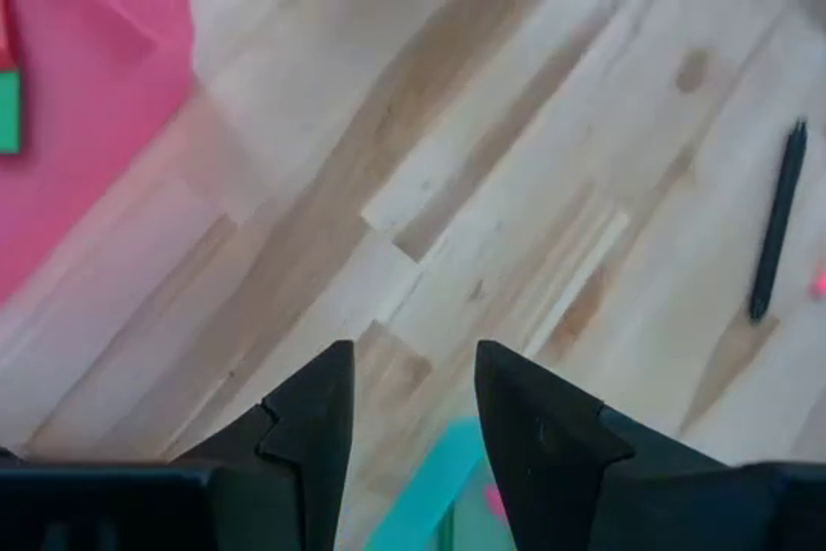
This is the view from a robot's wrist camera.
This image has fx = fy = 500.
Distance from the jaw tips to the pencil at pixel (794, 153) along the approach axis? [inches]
Approximately 9.7 in
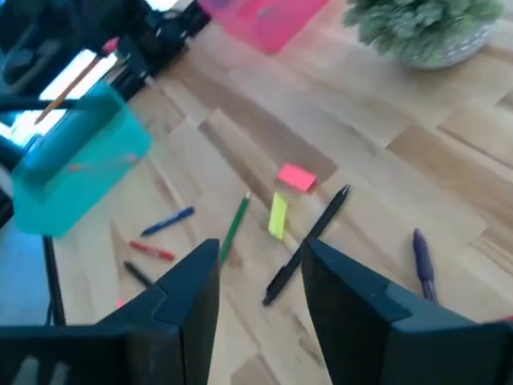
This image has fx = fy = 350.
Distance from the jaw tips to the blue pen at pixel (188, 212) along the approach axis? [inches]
Approximately 12.5 in
